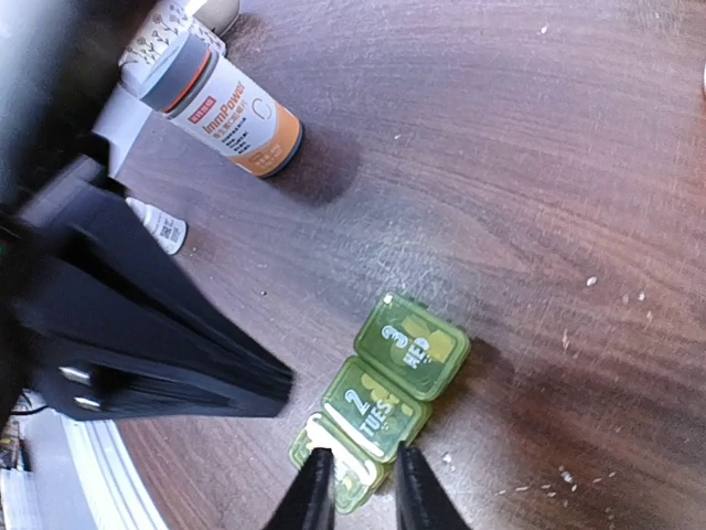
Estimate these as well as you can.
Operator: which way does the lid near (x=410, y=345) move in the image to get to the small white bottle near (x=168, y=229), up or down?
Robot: up
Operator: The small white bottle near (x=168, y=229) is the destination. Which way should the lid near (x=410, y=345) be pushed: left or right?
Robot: left
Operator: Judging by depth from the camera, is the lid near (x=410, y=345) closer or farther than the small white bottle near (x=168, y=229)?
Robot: closer
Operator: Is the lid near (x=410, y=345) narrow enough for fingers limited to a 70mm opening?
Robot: yep
